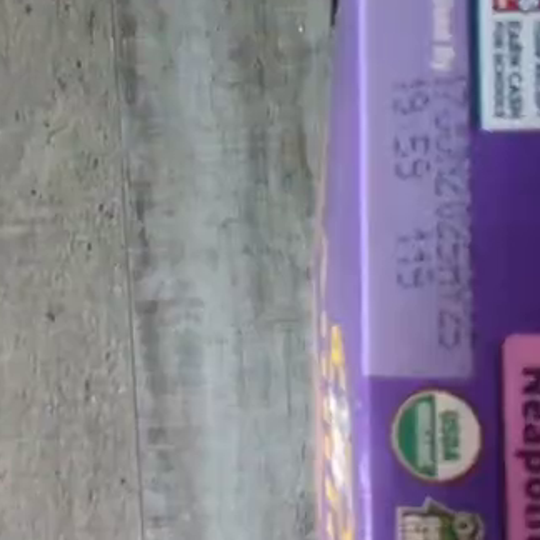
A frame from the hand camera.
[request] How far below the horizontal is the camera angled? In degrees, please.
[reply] 87
